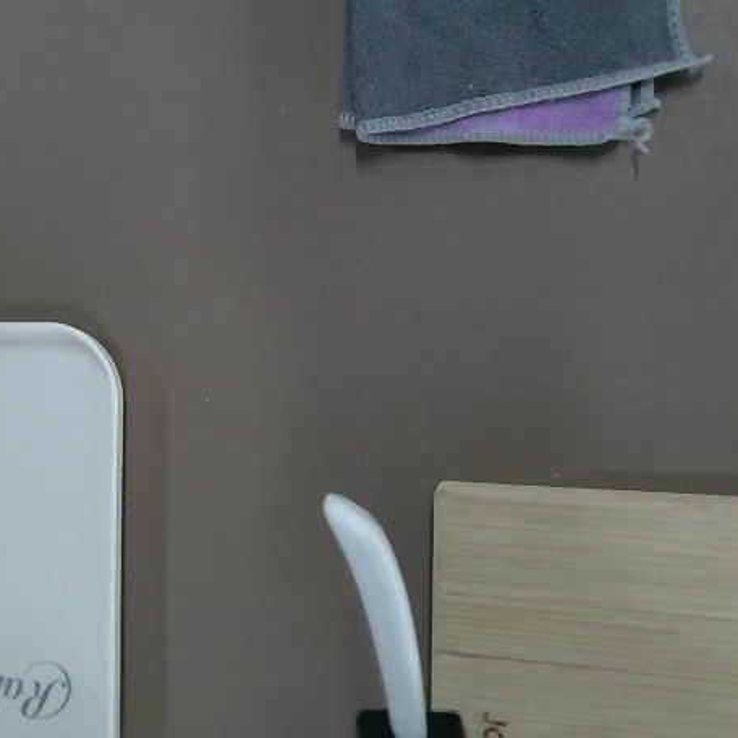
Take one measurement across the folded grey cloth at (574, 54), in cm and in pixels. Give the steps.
Physical size ≈ 13.9 cm
Endpoints: (345, 48), (711, 58)
Size in the image = √((711 − 345)² + (58 − 48)²) = 366 px
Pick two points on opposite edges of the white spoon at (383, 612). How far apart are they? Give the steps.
Physical size ≈ 1.2 cm
Endpoints: (366, 618), (410, 605)
Size in the image = √((410 − 366)² + (618 − 605)²) = 46 px
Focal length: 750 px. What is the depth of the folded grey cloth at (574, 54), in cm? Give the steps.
Depth = focal length × physical size ÷ size in the image = 750 × 13.9 ÷ 366 = 28.5 cm
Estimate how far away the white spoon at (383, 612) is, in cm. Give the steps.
Depth = focal length × physical size ÷ size in the image = 750 × 1.2 ÷ 46 = 19.6 cm
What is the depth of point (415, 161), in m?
0.311
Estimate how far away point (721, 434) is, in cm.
28.3
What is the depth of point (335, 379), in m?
0.318
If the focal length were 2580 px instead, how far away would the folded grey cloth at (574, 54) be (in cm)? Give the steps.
Depth = focal length × physical size ÷ size in the image = 2580 × 13.9 ÷ 366 = 98.0 cm
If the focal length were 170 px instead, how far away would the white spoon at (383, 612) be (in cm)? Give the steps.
Depth = focal length × physical size ÷ size in the image = 170 × 1.2 ÷ 46 = 4.4 cm
